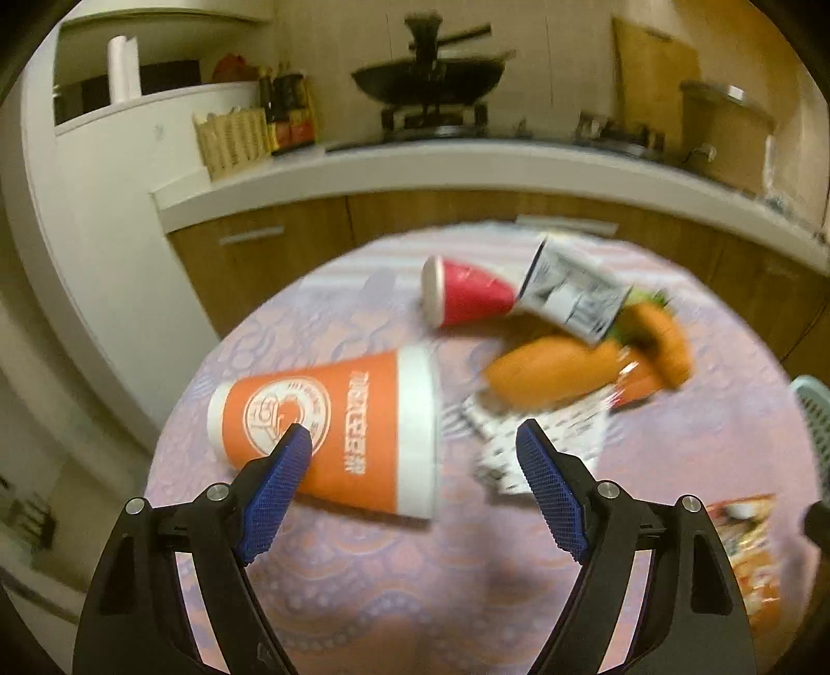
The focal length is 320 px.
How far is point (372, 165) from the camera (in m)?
0.35
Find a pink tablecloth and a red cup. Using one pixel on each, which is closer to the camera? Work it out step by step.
Pink tablecloth: pixel (393, 581), depth ≈ 12.1 cm
Red cup: pixel (464, 298), depth ≈ 21.5 cm
Comparison: 12.1 < 21.5
Closer to the camera: pink tablecloth
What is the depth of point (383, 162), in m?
0.35
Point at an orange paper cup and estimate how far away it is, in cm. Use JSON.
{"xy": [337, 431], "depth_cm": 13.3}
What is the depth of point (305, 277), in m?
0.33
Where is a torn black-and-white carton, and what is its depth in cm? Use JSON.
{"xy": [573, 298], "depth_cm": 15.8}
